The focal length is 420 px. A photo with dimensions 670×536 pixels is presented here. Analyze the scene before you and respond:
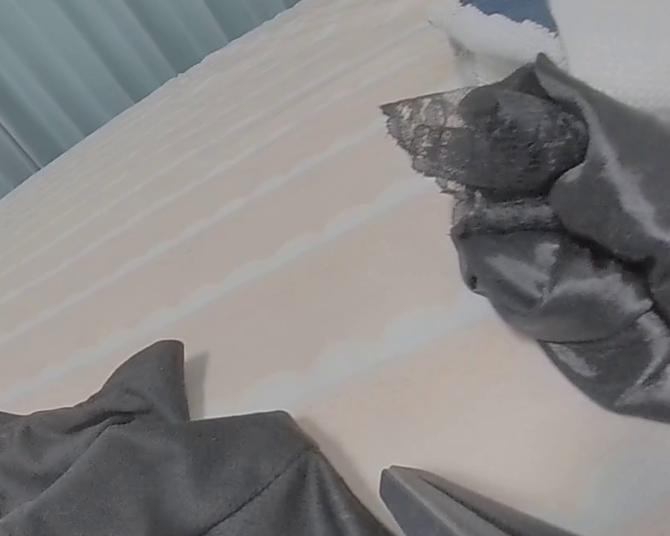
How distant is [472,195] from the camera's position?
0.470ft

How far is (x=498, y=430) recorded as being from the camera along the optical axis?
0.121m

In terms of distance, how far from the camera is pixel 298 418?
145 millimetres

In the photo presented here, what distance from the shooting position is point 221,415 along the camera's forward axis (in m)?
0.155

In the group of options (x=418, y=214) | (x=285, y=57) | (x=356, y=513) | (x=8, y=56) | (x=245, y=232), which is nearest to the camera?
(x=356, y=513)

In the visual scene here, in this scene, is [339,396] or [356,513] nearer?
[356,513]

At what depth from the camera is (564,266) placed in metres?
0.119

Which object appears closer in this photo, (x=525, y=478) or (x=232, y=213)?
(x=525, y=478)

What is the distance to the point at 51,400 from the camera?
0.637ft

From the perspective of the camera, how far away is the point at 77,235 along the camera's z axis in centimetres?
38.0

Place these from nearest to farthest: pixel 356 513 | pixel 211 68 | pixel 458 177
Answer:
1. pixel 356 513
2. pixel 458 177
3. pixel 211 68

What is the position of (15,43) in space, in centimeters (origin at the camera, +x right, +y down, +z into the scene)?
(-90.7, -71.0, 92.8)

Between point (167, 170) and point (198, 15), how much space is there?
37.11 inches

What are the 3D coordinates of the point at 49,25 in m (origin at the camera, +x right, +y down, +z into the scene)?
(-0.781, -0.742, 0.938)

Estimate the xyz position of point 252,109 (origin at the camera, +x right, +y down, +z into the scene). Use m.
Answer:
(-0.078, -0.164, 0.421)

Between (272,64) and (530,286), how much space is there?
1.677ft

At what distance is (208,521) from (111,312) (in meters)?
0.175

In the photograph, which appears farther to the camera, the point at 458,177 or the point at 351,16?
the point at 351,16

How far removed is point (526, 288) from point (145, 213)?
30.9 centimetres

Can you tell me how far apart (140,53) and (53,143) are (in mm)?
427

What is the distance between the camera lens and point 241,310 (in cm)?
19.8

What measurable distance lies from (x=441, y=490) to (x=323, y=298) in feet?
0.353

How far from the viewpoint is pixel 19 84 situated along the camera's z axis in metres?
1.000
